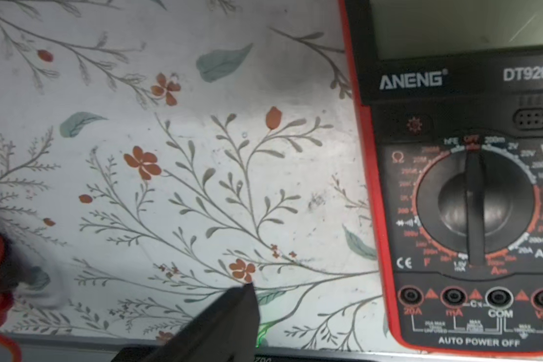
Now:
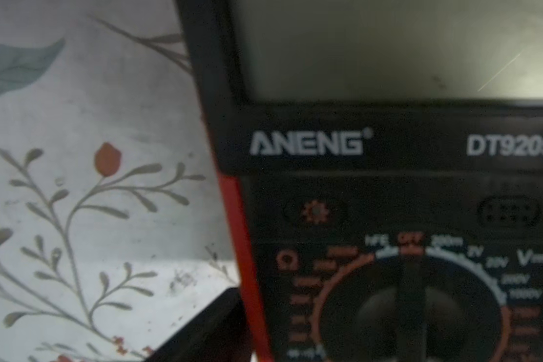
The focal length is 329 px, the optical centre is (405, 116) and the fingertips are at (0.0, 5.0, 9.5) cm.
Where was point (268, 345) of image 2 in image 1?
[384, 217]
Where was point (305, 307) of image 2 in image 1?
[408, 188]
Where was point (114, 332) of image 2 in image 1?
[271, 241]
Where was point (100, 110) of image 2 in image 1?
[270, 86]
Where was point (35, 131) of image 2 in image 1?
[233, 102]
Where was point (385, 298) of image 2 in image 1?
[458, 182]
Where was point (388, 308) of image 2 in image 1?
[460, 189]
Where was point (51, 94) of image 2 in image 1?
[243, 78]
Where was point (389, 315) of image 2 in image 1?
[461, 194]
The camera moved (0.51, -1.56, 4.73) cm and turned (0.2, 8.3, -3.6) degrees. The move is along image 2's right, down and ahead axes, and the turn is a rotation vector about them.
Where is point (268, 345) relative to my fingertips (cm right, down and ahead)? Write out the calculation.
Same point in image 1: (384, 217)
Lens distortion: small
Without the rotation = (384, 217) rotated by (-0.2, -8.3, 3.6) degrees = (329, 217)
Shift in y = 217 - 345 = -128 px
Pixels from centre = 217 - 116 = 101 px
Depth = (focal length * move down - pixels from centre * move ahead) / shift = (329 * (-1.56) - 101 * 4.73) / (-128) = (-513.24 - 477.73) / (-128) = -990.97 / (-128) = 7.7 cm
Right of the camera ~ -3.2 cm
Down from the camera ~ 5.1 cm
From the fingertips = (right, down, depth) - fingertips = (-3.2, 5.1, 7.7) - (0.0, 5.0, 9.5) = (-3.2, 0.1, -1.8) cm
Would closing now pinch that exact spot? maybe
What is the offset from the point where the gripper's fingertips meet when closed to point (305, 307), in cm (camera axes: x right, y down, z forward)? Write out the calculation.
Same point in image 1: (408, 188)
Lens distortion: small
Without the rotation = (408, 188) rotated by (-0.2, -8.3, 3.6) degrees = (355, 188)
Shift in y = 188 - 307 = -119 px
Pixels from centre = 188 - 116 = 72 px
Depth = (focal length * move down - pixels from centre * move ahead) / shift = (329 * (-1.56) - 72 * 4.73) / (-119) = (-513.24 - 340.56) / (-119) = -853.8 / (-119) = 7.2 cm
Right of the camera ~ -2.2 cm
Down from the camera ~ 3.9 cm
From the fingertips = (right, down, depth) - fingertips = (-2.2, 3.9, 7.2) - (0.0, 5.0, 9.5) = (-2.2, -1.1, -2.3) cm
Would closing now pinch that exact spot? no
